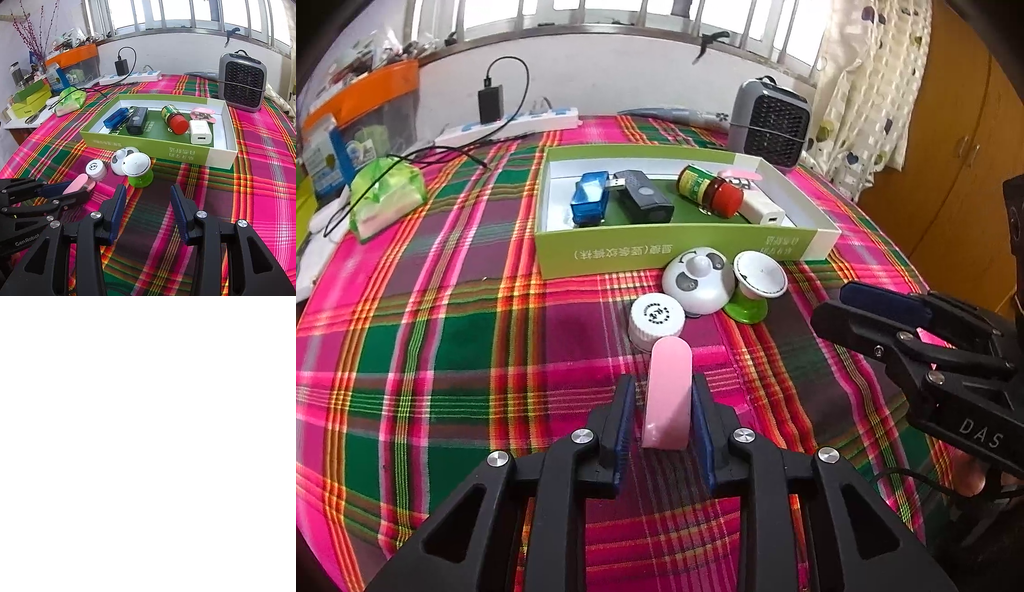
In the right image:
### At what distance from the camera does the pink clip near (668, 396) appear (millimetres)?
106 millimetres.

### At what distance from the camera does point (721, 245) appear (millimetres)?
177 millimetres.

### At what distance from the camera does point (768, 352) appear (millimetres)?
153 millimetres.

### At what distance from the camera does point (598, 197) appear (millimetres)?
176 millimetres.

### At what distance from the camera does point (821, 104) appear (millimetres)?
498 millimetres.

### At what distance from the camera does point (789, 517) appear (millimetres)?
45 millimetres.

